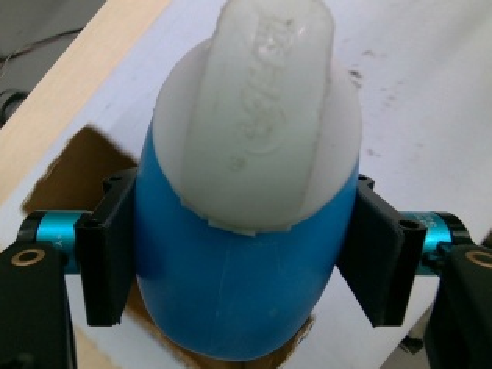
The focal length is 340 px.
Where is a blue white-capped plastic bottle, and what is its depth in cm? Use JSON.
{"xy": [249, 171], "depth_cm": 6.7}
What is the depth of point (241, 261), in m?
0.08
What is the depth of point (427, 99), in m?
0.42
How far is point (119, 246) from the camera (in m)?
0.08
